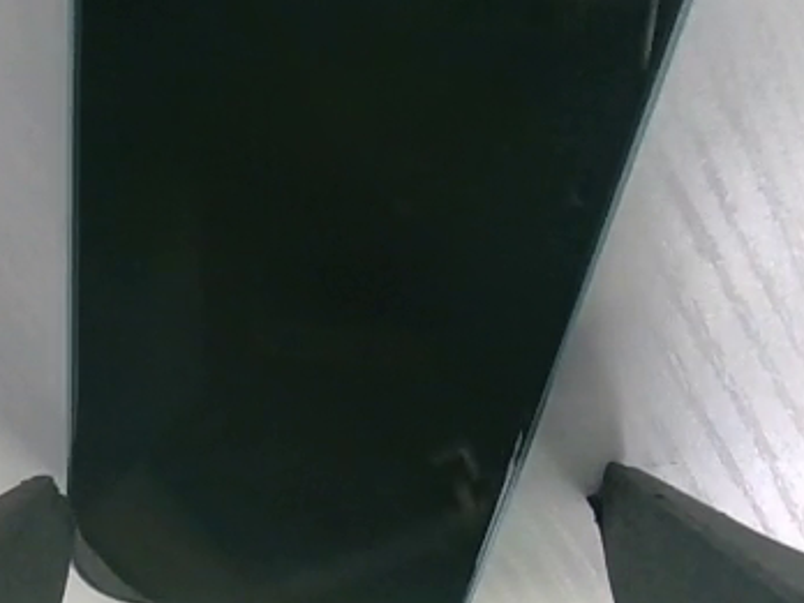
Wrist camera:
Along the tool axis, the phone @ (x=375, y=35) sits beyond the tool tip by 0.018 meters.
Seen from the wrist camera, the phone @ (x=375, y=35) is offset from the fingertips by 0.006 meters right.
